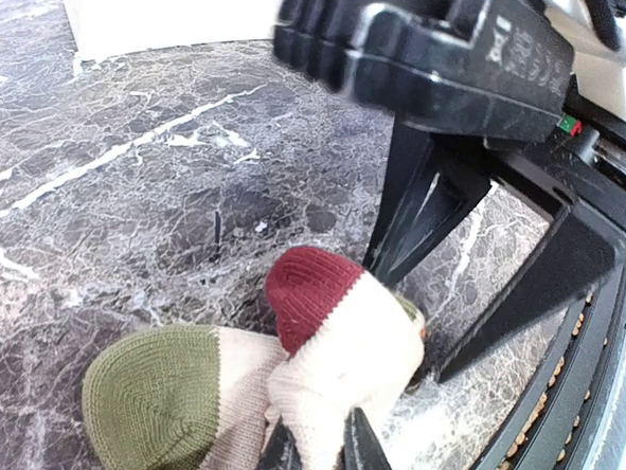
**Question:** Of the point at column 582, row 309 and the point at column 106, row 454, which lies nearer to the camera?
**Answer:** The point at column 106, row 454.

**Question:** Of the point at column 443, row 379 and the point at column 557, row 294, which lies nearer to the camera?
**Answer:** The point at column 557, row 294.

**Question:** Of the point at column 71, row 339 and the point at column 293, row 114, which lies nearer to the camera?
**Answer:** The point at column 71, row 339.

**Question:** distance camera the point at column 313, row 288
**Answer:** 0.099 m.

